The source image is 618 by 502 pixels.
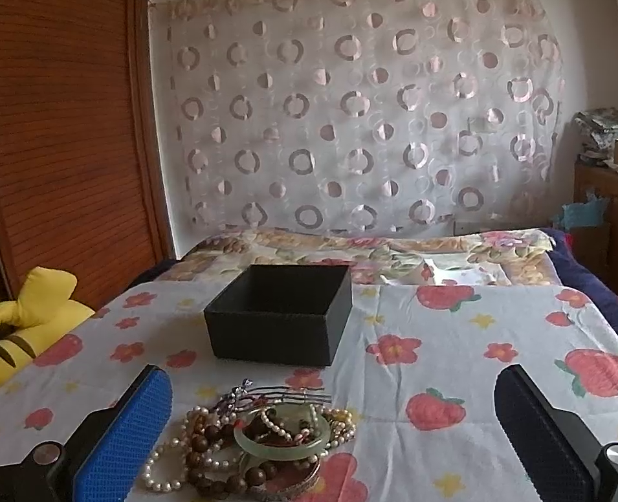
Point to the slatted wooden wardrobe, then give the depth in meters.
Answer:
(12,83), 0.742 meters

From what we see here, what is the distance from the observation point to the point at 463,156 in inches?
79.80

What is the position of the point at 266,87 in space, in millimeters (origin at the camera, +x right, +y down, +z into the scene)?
(-249, -920, 2115)

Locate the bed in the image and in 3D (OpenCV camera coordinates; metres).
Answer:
[464,501], at (0.097, 0.161, 0.205)

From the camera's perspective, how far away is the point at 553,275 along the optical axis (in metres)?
1.050

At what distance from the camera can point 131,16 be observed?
3.889ft

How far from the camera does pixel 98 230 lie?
114.8cm

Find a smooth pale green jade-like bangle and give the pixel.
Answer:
(280, 440)

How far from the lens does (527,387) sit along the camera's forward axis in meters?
0.083

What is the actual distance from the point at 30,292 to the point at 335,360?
2.108 feet

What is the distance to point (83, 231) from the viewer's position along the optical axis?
1074 mm

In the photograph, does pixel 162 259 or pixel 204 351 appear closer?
pixel 204 351

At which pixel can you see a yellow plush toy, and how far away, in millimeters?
(18,334), 642 millimeters

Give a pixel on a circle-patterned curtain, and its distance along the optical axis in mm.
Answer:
(368,107), 2050 mm

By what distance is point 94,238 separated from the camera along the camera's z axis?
112.4cm

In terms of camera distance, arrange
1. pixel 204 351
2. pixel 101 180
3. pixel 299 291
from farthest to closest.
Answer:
pixel 101 180 → pixel 299 291 → pixel 204 351

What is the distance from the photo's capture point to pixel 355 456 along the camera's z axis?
0.852ft

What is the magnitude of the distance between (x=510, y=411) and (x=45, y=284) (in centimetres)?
82.6

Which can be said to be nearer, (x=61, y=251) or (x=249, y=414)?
(x=249, y=414)

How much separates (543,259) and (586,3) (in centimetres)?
174.8

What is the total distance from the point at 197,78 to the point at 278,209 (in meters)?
0.946

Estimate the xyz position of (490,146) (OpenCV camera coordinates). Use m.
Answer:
(0.979, -0.576, 1.964)
